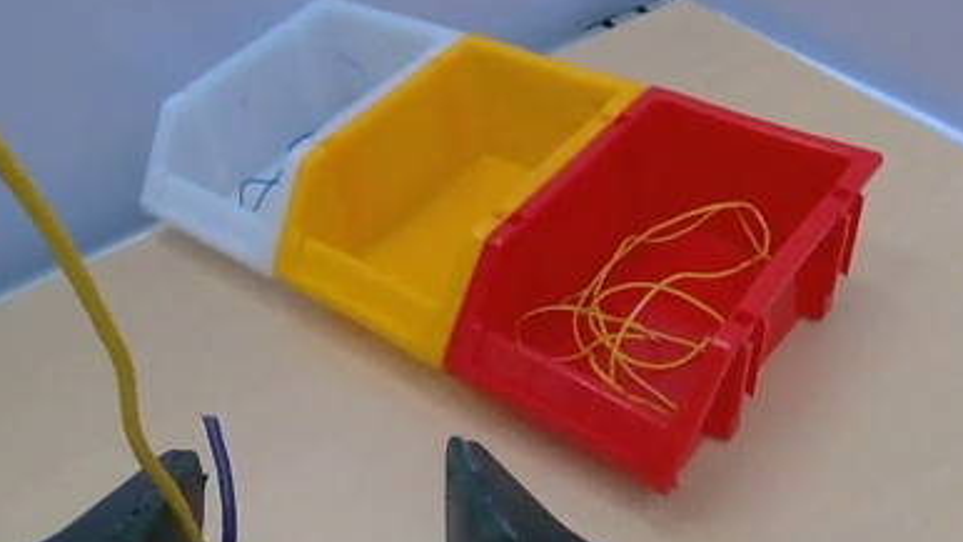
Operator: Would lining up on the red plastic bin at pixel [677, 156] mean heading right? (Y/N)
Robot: Y.
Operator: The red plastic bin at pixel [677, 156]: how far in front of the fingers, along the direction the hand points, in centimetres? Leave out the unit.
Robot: 30.4
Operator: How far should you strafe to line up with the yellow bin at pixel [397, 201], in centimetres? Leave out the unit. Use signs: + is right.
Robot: 3.1
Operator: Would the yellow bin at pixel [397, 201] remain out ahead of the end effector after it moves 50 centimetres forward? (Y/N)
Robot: N.
